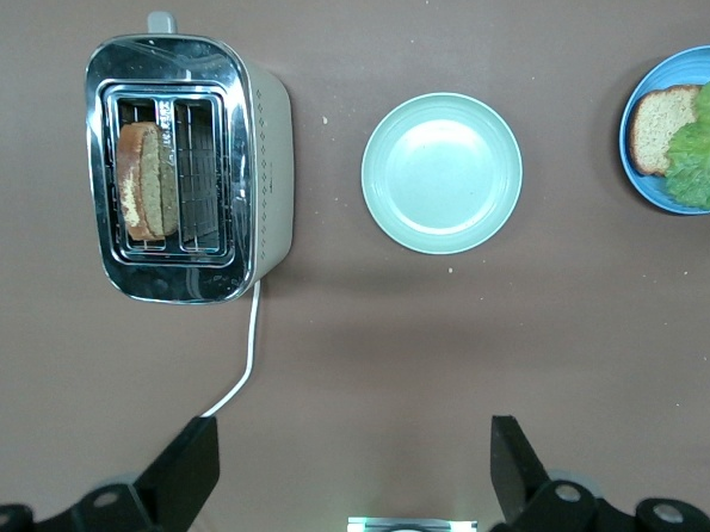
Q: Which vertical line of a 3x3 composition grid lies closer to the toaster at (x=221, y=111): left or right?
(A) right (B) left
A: B
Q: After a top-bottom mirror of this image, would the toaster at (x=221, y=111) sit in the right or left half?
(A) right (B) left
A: B
